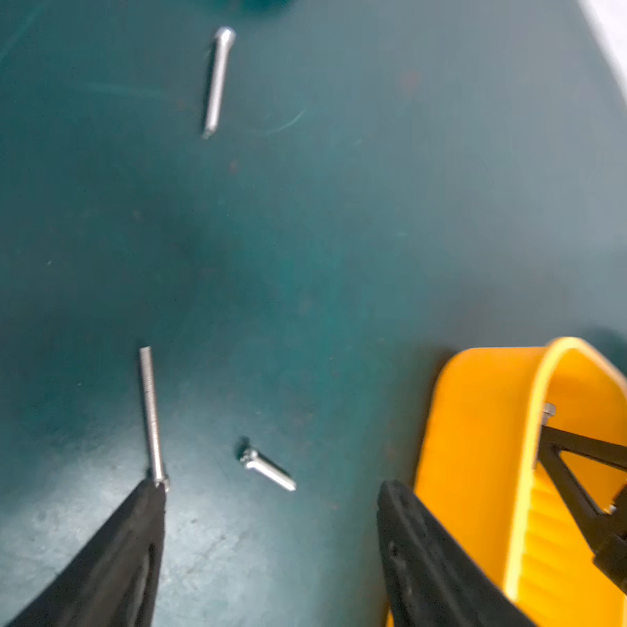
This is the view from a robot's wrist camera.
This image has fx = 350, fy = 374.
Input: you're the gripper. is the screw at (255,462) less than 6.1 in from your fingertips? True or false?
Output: True
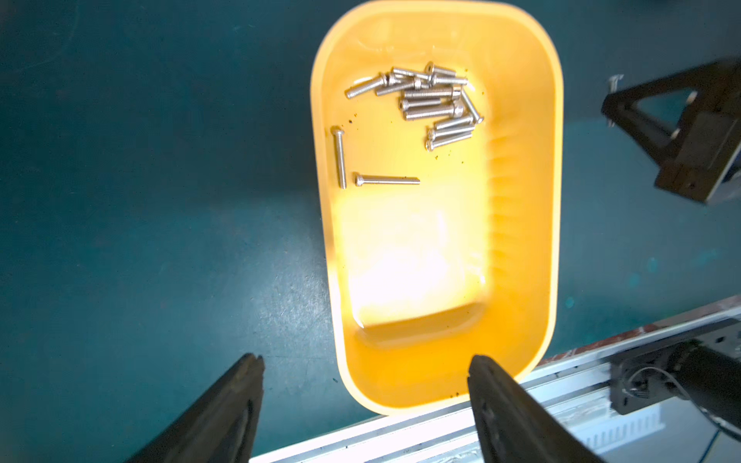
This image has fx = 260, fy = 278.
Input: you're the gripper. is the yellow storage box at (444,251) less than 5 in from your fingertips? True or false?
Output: False
